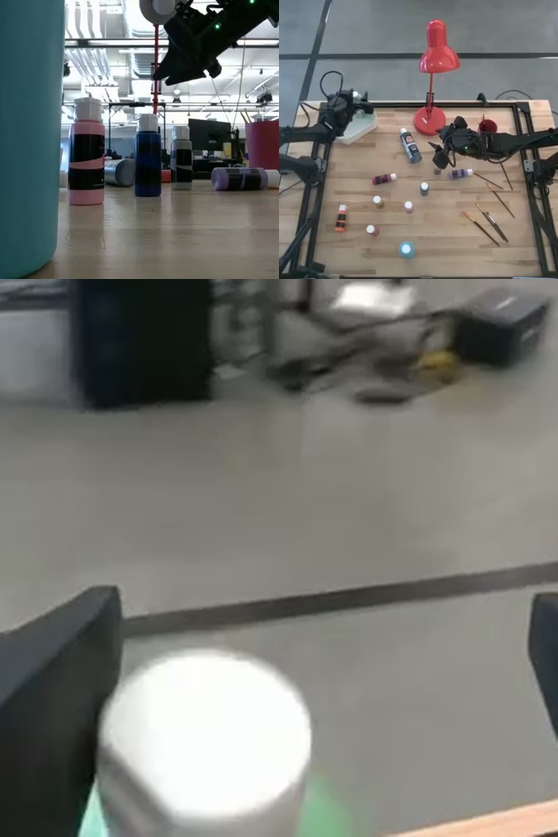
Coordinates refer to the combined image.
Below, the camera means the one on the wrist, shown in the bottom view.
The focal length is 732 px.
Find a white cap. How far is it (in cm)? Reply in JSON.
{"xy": [203, 741], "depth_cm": 9.1}
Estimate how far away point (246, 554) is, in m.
1.830
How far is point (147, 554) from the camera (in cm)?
180.7
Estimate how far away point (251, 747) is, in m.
0.091
